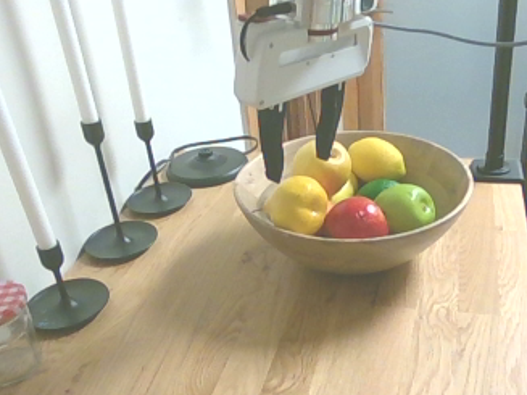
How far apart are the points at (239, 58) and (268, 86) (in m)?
0.038
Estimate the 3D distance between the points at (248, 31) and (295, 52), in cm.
6.4
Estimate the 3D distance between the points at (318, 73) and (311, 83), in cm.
1.3
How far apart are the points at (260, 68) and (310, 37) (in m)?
0.077
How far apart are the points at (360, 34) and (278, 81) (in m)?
0.143
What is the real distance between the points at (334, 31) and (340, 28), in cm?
3.0
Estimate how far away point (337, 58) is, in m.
0.707
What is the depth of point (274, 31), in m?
0.610
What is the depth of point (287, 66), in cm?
64.3
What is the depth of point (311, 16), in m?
0.629
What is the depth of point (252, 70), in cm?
61.5
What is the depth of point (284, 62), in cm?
63.7
